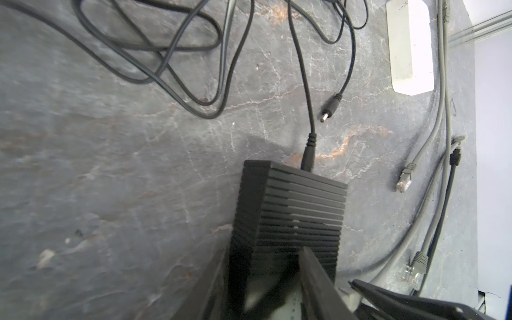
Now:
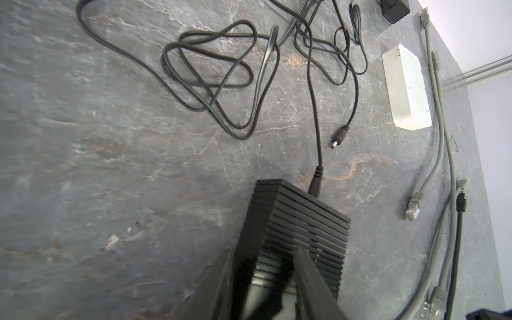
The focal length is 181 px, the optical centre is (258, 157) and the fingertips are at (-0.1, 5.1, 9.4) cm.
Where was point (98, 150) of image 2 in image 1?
[3, 146]
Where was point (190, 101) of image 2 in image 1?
[133, 71]
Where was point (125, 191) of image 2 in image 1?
[54, 195]
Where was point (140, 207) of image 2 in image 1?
[79, 213]
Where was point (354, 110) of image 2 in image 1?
[349, 74]
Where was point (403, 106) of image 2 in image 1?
[405, 68]
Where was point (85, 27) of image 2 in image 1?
out of view
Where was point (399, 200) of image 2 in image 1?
[391, 172]
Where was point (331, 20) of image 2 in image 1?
out of view
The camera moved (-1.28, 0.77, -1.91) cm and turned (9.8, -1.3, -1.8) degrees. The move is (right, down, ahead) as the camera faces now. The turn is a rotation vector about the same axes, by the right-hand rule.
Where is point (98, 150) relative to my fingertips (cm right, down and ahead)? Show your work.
Match in image 1: (3, 146)
Lens distortion: small
Corrected for the turn = (3, 146) rotated by (-9.8, 1.3, 1.8) degrees = (15, 169)
Disparity in x = 15 − 98 = -83 px
Pixels from centre = 15 − 258 = -243 px
Depth = (focal length × move right − pixels from centre × move ahead) / disparity = (181 × (-1.28) − (-243) × (-1.91)) / (-83) = (-231.68 − 464.13) / (-83) = -695.81 / (-83) = 8.4 cm
Right of the camera = (x − centre x) × depth / focal length = (98 − 258) × 8.4 / 181 = -7.4 cm
Down from the camera = (y − centre y) × depth / focal length = (150 − 157) × 8.4 / 181 = -0.3 cm
From the fingertips = (right, down, depth) − fingertips = (-7.4, -0.3, 8.4) − (-0.1, 5.1, 9.4) = (-7.3, -5.4, -1.0) cm
Between the fingers? no
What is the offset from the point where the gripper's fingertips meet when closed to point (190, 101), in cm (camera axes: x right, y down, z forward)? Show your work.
Match in image 1: (133, 71)
Lens distortion: small
Corrected for the turn = (133, 71) rotated by (-9.8, 1.3, 1.8) degrees = (149, 104)
Disparity in x = 149 − 190 = -41 px
Pixels from centre = 149 − 258 = -109 px
Depth = (focal length × move right − pixels from centre × move ahead) / disparity = (181 × (-1.28) − (-109) × (-1.91)) / (-41) = (-231.68 − 208.19) / (-41) = -439.87 / (-41) = 10.7 cm
Right of the camera ≈ -4.1 cm
Down from the camera ≈ -3.1 cm
From the fingertips = (right, down, depth) − fingertips = (-4.1, -3.1, 10.7) − (-0.1, 5.1, 9.4) = (-4.0, -8.2, 1.3) cm
Between the fingers? no
